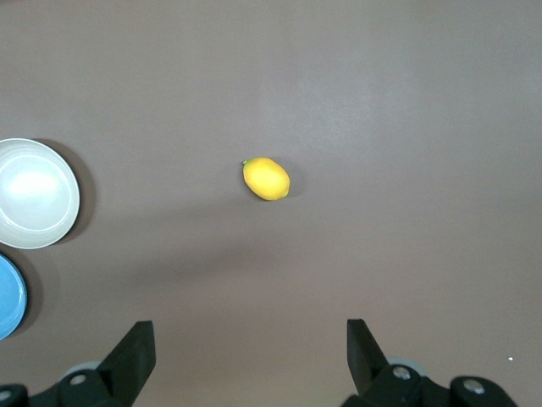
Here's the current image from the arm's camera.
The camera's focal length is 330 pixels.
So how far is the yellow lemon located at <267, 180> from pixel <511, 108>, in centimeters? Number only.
44.3
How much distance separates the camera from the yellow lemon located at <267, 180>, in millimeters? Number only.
550
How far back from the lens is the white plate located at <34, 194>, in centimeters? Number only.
58.8
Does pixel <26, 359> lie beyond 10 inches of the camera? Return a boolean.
True
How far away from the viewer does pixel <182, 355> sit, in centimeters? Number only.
62.7
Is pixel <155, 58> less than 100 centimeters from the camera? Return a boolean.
True
